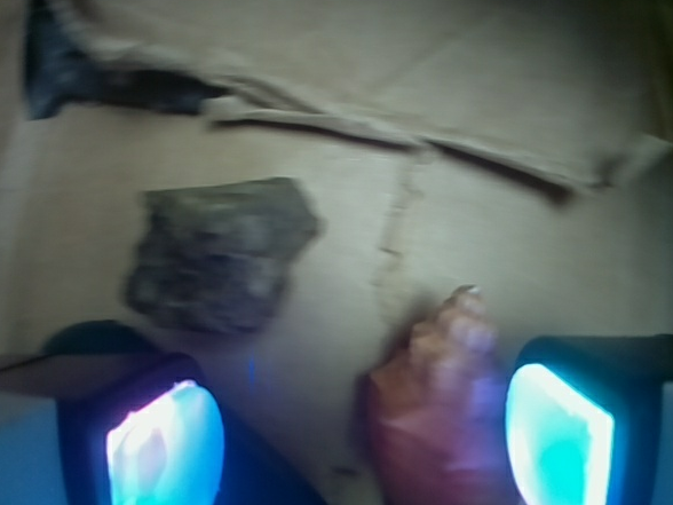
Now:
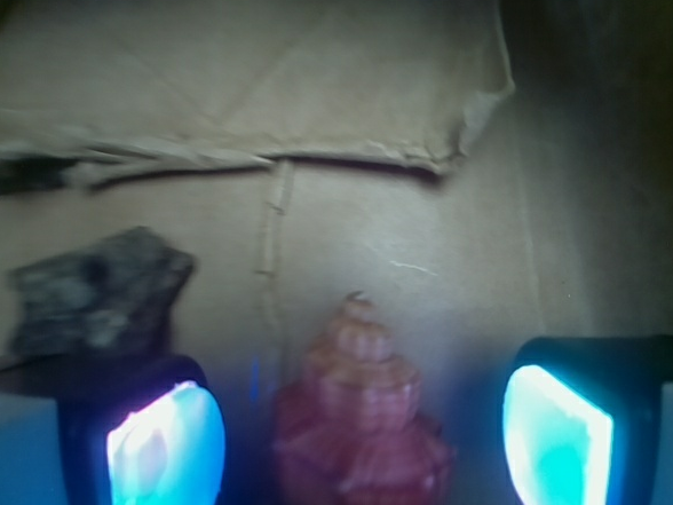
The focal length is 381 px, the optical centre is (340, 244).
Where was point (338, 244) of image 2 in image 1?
[464, 240]
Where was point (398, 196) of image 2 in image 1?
[527, 208]
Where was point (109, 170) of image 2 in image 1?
[253, 110]
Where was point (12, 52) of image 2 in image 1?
out of view
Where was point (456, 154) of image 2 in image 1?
[604, 183]
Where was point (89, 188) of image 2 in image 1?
[216, 123]
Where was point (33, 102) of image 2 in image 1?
[166, 13]
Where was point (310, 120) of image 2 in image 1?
[461, 115]
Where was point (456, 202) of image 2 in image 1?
[576, 226]
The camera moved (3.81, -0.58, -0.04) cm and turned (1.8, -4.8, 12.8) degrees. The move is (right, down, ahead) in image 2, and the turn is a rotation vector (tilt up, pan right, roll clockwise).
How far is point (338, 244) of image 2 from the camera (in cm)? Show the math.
Match in image 1: (464, 240)
Lens distortion: small
With the camera's turn undone = (464, 240) rotated by (-1.8, 4.8, -12.8) degrees = (497, 220)
Parallax in x = 497 − 338 = 159 px
Pixels from centre = 497 − 340 = 157 px
Depth = (focal length × move right − pixels from centre × move ahead) / parallax = (381 × 3.81 − 157 × (-0.04)) / 159 = (1451.61 − (-6.28)) / 159 = 1457.89 / 159 = 9.2 cm
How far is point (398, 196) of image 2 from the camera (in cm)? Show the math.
Match in image 1: (527, 208)
Lens distortion: small
With the camera's turn undone = (527, 208) rotated by (-1.8, 4.8, -12.8) degrees = (555, 173)
Parallax in x = 555 − 398 = 157 px
Pixels from centre = 555 − 340 = 215 px
Depth = (focal length × move right − pixels from centre × move ahead) / parallax = (381 × 3.81 − 215 × (-0.04)) / 157 = (1451.61 − (-8.6)) / 157 = 1460.21 / 157 = 9.3 cm
